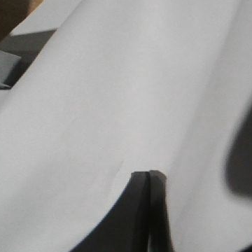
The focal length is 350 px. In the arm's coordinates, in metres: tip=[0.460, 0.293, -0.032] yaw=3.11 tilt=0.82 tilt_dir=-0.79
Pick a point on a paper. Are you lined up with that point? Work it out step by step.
Paper: at (111, 60)
Where the gripper would land if lowered vertically: (160, 199)
Error right in the image ≈ -0.041 m
Error up in the image ≈ 0.061 m
Image right, in the arm's axes = (cos(yaw), sin(yaw)) = (cos(3.11), sin(3.11)) = (-1.000, 0.032)
Image up, in the arm's axes = (-sin(yaw), cos(yaw)) = (-0.032, -1.000)
Move = error right × image right + error up × image up = -0.041 × (-1.000, 0.032) + 0.061 × (-0.032, -1.000) = (0.039, -0.062) m
Target = tip + move = (0.460, 0.293) + (0.039, -0.062) = (0.499, 0.231) m
Length of the move = √(0.039² + (-0.062)²) = 0.073 m
Lined up (within 0.02 m)? 0.073 ≥ 0.02, so no
